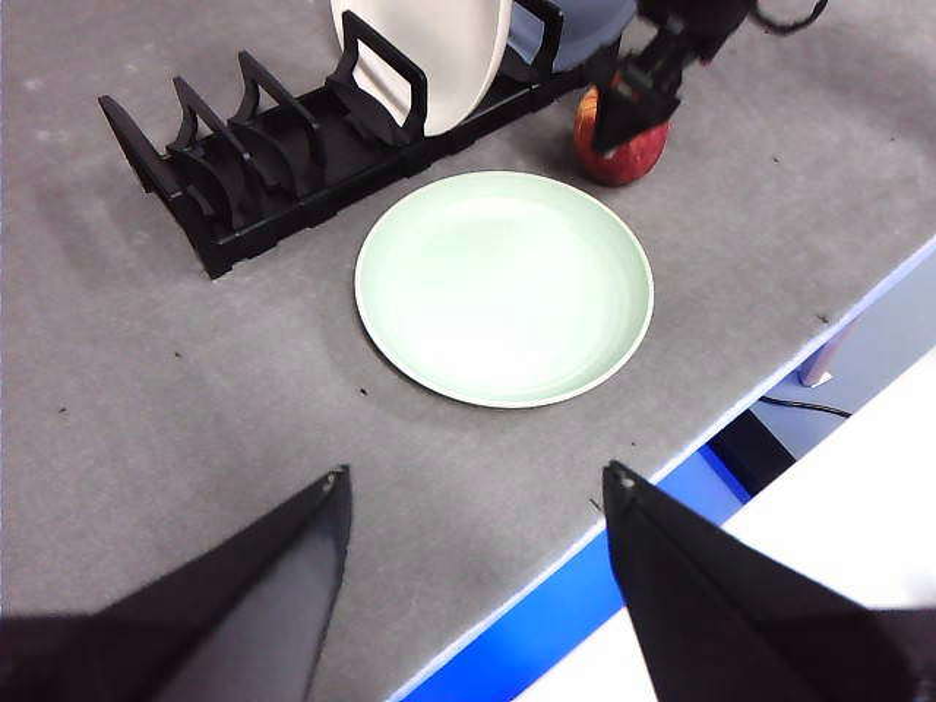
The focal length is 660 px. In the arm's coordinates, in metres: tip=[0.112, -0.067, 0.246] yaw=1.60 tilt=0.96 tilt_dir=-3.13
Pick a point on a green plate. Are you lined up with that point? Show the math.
Green plate: at (505, 288)
Spot straight below the gripper: (469, 685)
Offset right in the image ≈ 0.025 m
Offset up in the image ≈ 0.251 m
Image right, in the arm's axes = (cos(yaw), sin(yaw)) = (cos(1.60), sin(1.60)) = (-0.029, 1.000)
Image up, in the arm's axes = (-sin(yaw), cos(yaw)) = (-1.000, -0.029)
Move = offset right · image right + offset up · image up = 0.025 · (-0.029, 1.000) + 0.251 · (-1.000, -0.029) = (-0.252, 0.018) m
Goal = tip + move = (0.112, -0.067) + (-0.252, 0.018) = (-0.140, -0.049) m
Distance to move = √((-0.252)² + 0.018²) = 0.253 m
Lined up (within 0.02 m)? 0.253 ≥ 0.02, so no
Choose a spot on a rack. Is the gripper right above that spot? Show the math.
Rack: at (274, 171)
Spot straight below the gripper: (469, 685)
Offset right in the image ≈ -0.149 m
Offset up in the image ≈ 0.349 m
Image right, in the arm's axes = (cos(yaw), sin(yaw)) = (cos(1.60), sin(1.60)) = (-0.029, 1.000)
Image up, in the arm's axes = (-sin(yaw), cos(yaw)) = (-1.000, -0.029)
Move = offset right · image right + offset up · image up = -0.149 · (-0.029, 1.000) + 0.349 · (-1.000, -0.029) = (-0.345, -0.159) m
Goal = tip + move = (0.112, -0.067) + (-0.345, -0.159) = (-0.233, -0.226) m
Distance to move = √((-0.345)² + (-0.159)²) = 0.380 m
Lined up (within 0.02 m)? 0.380 ≥ 0.02, so no
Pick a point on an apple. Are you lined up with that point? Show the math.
Apple: at (629, 161)
Spot straight below the gripper: (469, 685)
Offset right in the image ≈ 0.120 m
Offset up in the image ≈ 0.350 m
Image right, in the arm's axes = (cos(yaw), sin(yaw)) = (cos(1.60), sin(1.60)) = (-0.029, 1.000)
Image up, in the arm's axes = (-sin(yaw), cos(yaw)) = (-1.000, -0.029)
Move = offset right · image right + offset up · image up = 0.120 · (-0.029, 1.000) + 0.350 · (-1.000, -0.029) = (-0.353, 0.110) m
Goal = tip + move = (0.112, -0.067) + (-0.353, 0.110) = (-0.241, 0.043) m
Distance to move = √((-0.353)² + 0.110²) = 0.370 m
Lined up (within 0.02 m)? 0.370 ≥ 0.02, so no
